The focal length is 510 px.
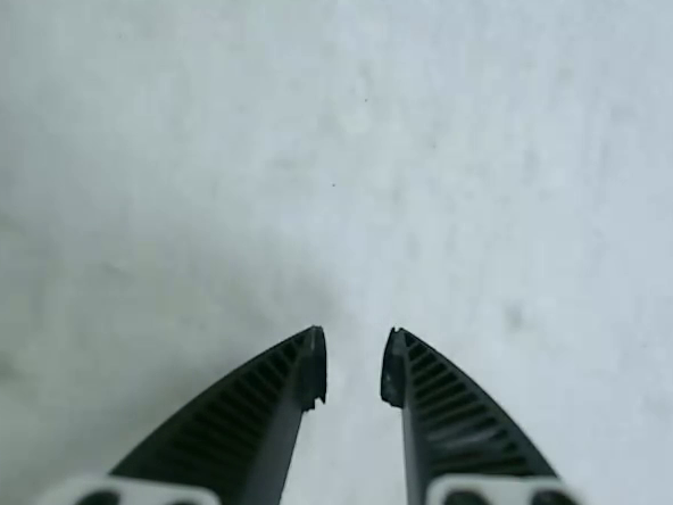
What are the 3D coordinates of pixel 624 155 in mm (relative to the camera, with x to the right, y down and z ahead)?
(119, -40, 210)

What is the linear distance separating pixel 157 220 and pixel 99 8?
6.5cm

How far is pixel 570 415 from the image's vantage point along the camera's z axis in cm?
20.3

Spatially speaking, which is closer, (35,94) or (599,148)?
(35,94)

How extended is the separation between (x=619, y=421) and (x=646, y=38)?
6.38 inches

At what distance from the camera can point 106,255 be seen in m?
0.15

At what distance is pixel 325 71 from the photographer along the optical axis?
17.1 centimetres

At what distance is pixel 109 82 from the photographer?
0.501 ft

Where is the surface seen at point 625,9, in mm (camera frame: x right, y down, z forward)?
(121, -102, 213)

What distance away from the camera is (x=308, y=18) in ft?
0.56

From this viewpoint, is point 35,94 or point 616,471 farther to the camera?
point 616,471

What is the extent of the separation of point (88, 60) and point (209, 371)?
9.7 cm

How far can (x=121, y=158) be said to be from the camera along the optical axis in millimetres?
152

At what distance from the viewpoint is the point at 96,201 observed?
0.15 m

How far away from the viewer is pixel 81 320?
0.15 meters

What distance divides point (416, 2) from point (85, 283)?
0.475 feet

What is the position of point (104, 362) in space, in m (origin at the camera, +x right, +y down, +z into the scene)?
(-0.066, 0.031, 0.148)

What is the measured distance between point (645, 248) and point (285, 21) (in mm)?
169

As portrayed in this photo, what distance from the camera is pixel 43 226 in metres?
0.15

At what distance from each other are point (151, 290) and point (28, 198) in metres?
0.04
